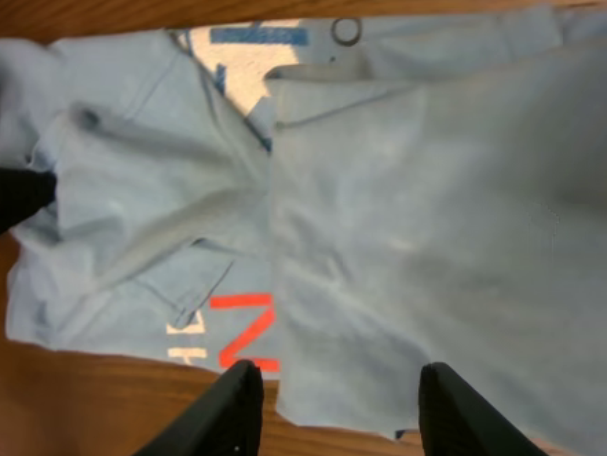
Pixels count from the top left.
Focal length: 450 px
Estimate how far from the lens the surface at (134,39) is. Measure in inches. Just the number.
10.0
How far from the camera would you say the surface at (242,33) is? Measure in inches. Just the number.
8.5
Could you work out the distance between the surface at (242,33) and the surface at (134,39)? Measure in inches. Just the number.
3.0
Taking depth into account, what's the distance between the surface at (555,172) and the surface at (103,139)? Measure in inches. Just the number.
9.9
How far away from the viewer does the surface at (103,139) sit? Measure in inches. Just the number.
11.2
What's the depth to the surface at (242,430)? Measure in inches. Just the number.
3.3
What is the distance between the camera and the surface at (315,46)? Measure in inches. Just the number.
7.8
